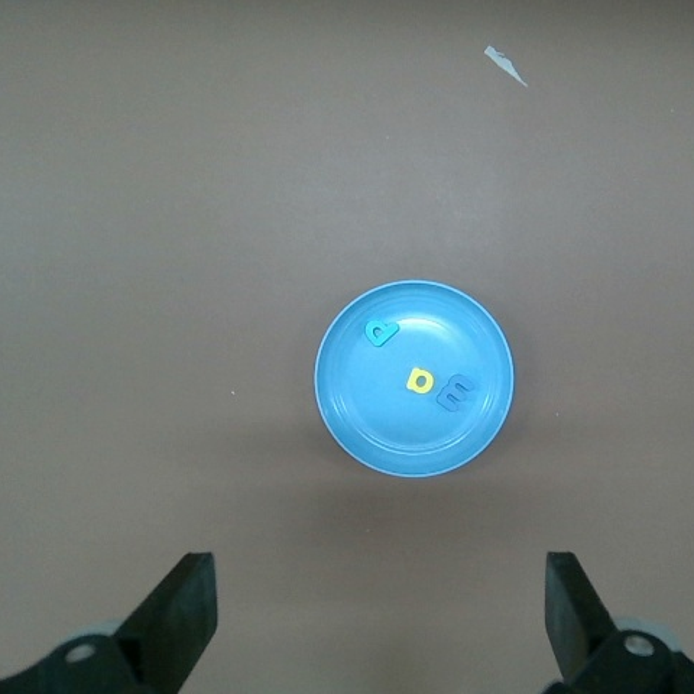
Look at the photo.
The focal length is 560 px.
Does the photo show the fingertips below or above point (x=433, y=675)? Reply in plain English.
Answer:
In the photo, the fingertips are above point (x=433, y=675).
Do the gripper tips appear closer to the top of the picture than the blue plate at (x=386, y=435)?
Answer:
No.
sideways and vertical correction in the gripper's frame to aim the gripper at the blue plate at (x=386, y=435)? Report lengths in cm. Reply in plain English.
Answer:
The alignment correction needed for the blue plate at (x=386, y=435) in the gripper's frame is 2 cm left and 6 cm down.
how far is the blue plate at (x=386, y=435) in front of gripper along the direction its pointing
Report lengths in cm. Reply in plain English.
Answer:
In the gripper's forward direction, the gap from the tips to the blue plate at (x=386, y=435) measures 41 cm.
